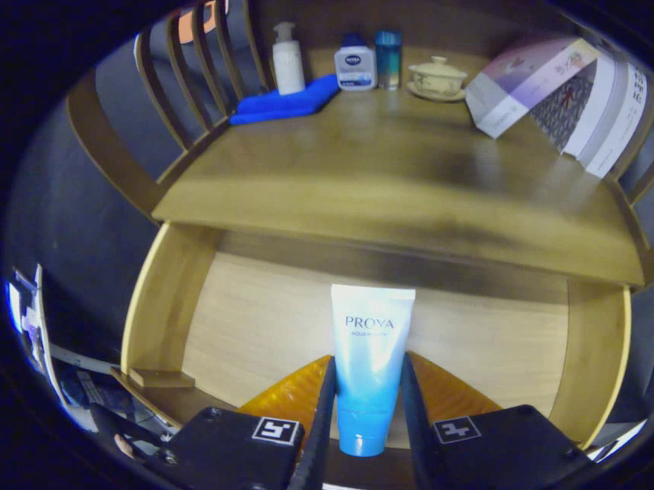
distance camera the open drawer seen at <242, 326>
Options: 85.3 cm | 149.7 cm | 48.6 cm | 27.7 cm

27.7 cm

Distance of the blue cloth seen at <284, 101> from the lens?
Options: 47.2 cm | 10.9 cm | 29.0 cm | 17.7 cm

29.0 cm

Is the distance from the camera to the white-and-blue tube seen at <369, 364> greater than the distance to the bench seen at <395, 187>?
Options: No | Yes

No

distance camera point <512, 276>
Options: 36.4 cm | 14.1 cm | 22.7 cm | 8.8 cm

22.7 cm

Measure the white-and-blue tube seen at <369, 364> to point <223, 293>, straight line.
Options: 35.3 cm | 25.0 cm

25.0 cm

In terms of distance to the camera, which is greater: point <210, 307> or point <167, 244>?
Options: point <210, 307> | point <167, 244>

point <210, 307>

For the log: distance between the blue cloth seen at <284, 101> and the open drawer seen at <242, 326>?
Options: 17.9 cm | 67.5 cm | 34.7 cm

34.7 cm

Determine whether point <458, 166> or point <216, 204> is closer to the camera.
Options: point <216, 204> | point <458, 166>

point <458, 166>

